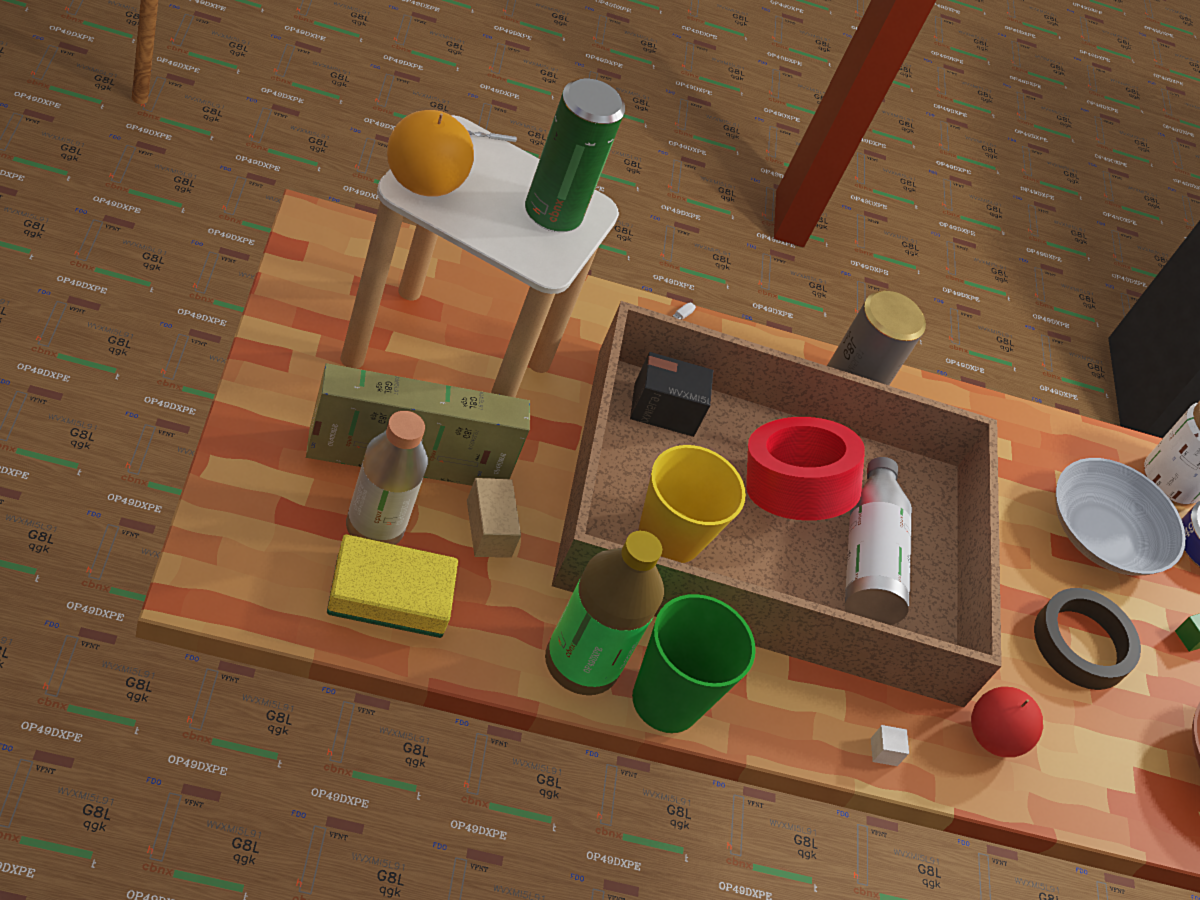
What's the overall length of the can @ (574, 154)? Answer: Roughly 0.14 m.
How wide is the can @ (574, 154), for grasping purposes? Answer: Roughly 0.05 m.
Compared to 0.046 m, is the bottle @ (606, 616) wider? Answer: Yes.
